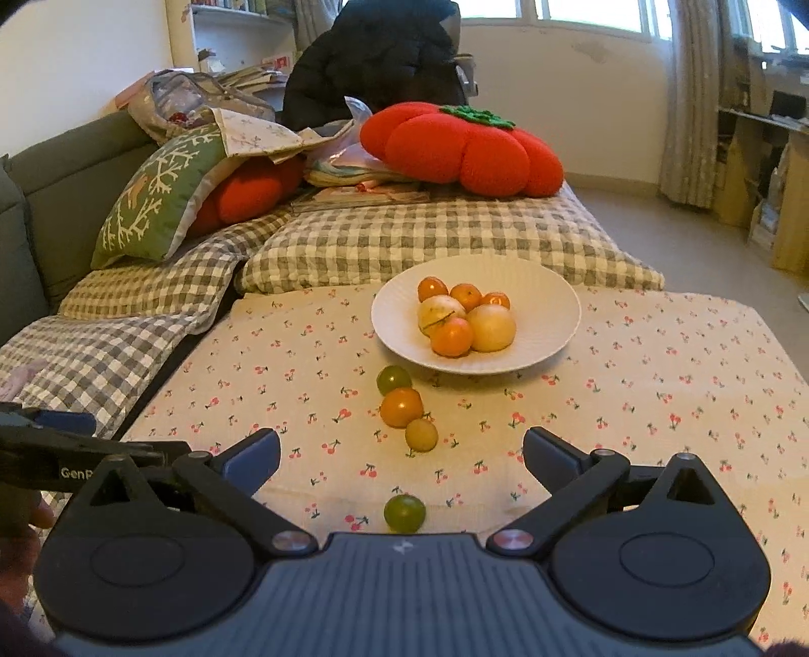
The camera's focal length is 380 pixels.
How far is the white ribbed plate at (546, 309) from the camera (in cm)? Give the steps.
Real size ≈ 20.6 cm
Edge pixels: (371, 314), (580, 314)
Size in pixels = 580 - 371 = 209 px
Depth = focal length · real size / size in pixels = 380 · 20.6 / 209 = 37.5 cm
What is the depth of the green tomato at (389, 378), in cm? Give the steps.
Real size ≈ 3.0 cm
Edge pixels: (376, 383), (408, 373)
Size in pixels = √((408 - 376)² + (383 - 373)²) = 34 px
Depth = focal length · real size / size in pixels = 380 · 3.0 / 34 = 33.5 cm
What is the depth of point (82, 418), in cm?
17.4
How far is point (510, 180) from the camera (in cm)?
51.9
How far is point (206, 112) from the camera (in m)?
0.604
